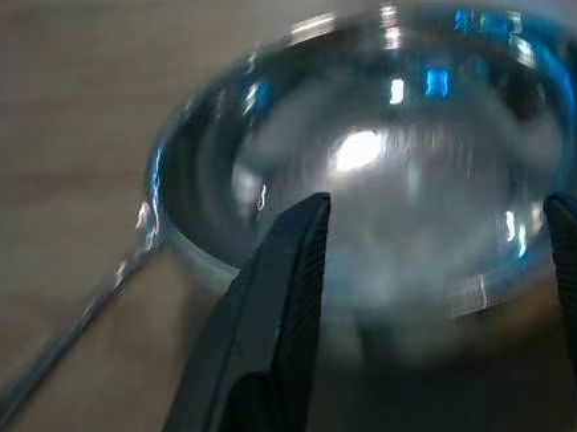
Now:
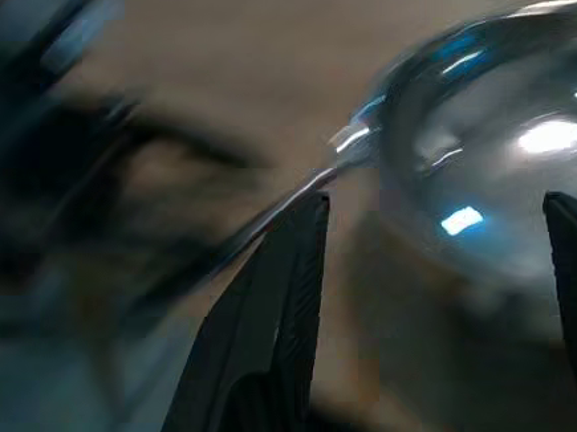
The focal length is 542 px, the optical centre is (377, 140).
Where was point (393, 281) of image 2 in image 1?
hidden
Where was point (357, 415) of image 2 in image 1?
out of view
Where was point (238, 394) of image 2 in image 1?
on the gripper
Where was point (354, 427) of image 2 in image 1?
out of view
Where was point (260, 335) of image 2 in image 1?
on the gripper
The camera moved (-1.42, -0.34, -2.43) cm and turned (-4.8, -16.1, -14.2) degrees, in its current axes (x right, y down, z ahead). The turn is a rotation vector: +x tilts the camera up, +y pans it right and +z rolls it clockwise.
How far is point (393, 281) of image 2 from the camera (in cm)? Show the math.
In image 1: hidden, so can't triangulate
Depth ~ 20.6 cm
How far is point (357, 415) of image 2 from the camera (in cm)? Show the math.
In image 1: out of view, so can't triangulate
Depth ~ 17.1 cm
